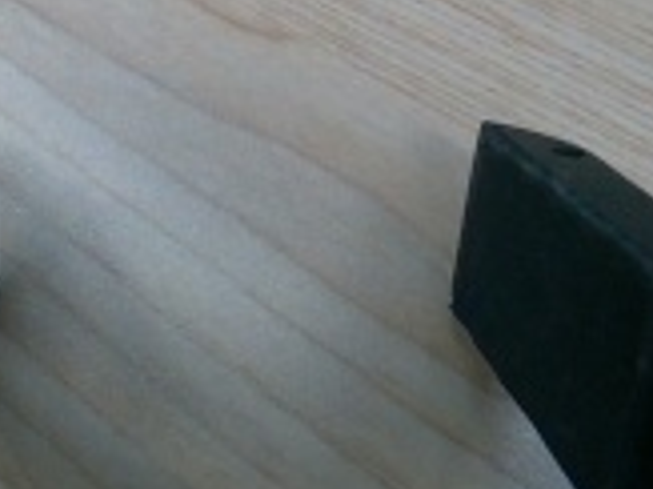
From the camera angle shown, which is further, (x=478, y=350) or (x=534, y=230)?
(x=478, y=350)

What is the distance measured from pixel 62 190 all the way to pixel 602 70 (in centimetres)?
7.8

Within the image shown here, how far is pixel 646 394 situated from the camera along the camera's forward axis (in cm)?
7.3

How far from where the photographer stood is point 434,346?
4.33 inches

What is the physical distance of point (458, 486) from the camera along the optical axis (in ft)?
0.341

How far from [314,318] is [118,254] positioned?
0.025 meters

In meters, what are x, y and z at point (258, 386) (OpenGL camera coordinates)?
(-0.008, -0.016, -0.104)

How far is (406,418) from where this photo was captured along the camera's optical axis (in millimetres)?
106

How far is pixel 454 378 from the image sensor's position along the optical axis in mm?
109

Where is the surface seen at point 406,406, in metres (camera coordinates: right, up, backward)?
(0.009, -0.018, -0.106)

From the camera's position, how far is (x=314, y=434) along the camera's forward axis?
103 millimetres

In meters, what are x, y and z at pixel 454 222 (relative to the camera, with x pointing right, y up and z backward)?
(0.016, 0.003, -0.118)

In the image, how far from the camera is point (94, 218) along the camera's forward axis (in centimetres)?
10.8

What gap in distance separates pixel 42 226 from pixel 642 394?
0.069m

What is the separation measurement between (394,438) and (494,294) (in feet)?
0.075

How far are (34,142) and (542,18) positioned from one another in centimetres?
7.6

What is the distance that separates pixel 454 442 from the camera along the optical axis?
10.6cm

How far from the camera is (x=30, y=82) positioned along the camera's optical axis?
11.5 centimetres

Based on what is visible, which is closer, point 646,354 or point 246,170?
point 646,354

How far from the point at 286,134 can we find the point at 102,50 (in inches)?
1.14

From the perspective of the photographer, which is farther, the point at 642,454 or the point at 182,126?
the point at 182,126
